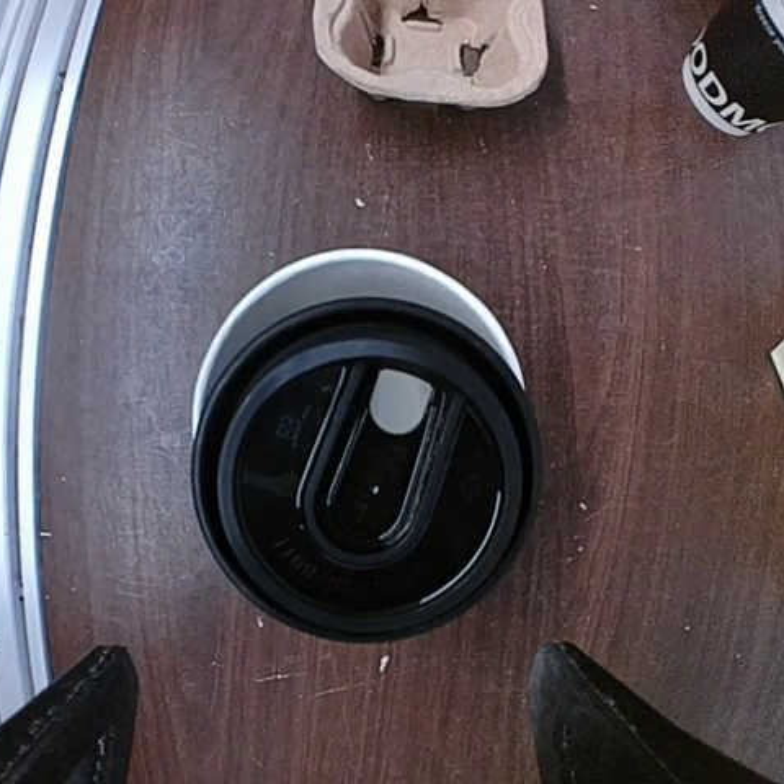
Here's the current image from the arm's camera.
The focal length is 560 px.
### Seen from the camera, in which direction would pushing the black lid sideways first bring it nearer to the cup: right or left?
Right

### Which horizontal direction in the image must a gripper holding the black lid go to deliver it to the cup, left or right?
Right

